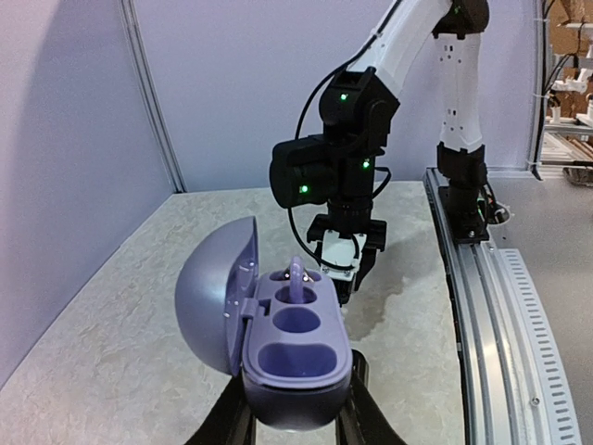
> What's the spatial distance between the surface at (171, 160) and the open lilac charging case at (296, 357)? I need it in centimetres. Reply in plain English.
The distance separating the surface at (171, 160) and the open lilac charging case at (296, 357) is roughly 95.0 centimetres.
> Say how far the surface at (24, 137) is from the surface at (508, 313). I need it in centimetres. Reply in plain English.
From the surface at (24, 137) to the surface at (508, 313) it is 87.7 centimetres.
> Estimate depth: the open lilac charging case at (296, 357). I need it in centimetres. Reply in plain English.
From the lens, the open lilac charging case at (296, 357) is about 7.2 centimetres away.
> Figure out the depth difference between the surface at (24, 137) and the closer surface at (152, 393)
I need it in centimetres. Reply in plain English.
The depth of the surface at (24, 137) exceeds that of the surface at (152, 393) by 10.4 centimetres.
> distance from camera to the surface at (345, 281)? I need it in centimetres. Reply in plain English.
The camera sees the surface at (345, 281) at a depth of 33.5 centimetres.
